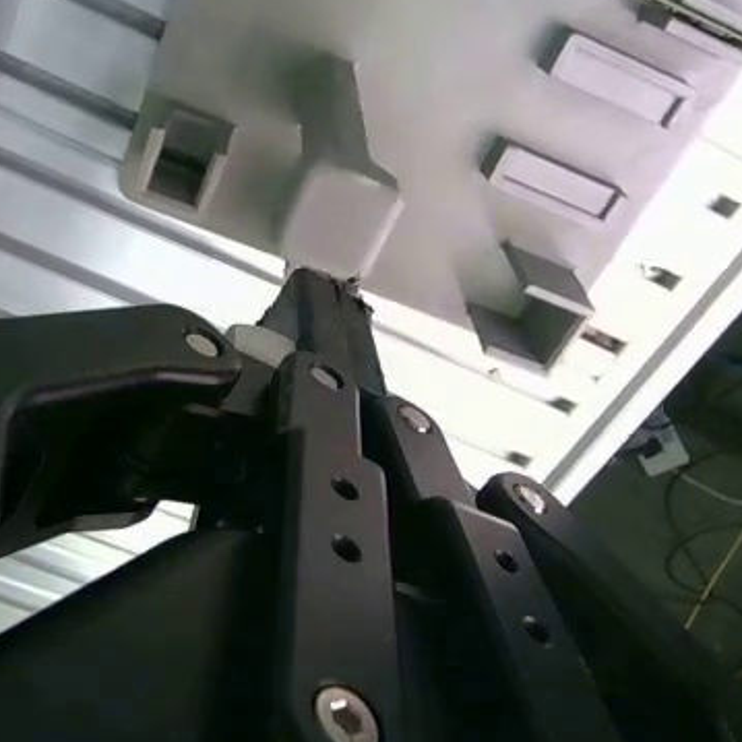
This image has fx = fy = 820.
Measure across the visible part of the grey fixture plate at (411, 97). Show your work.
Actual span ≈ 21.4 cm
Opposite edges: (174, 4), (653, 192)
Span in pixels = √((653 - 174)² + (192 - 4)²) = 515 px
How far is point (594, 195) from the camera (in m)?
0.34
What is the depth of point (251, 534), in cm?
9.1
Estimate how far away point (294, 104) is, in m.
0.34
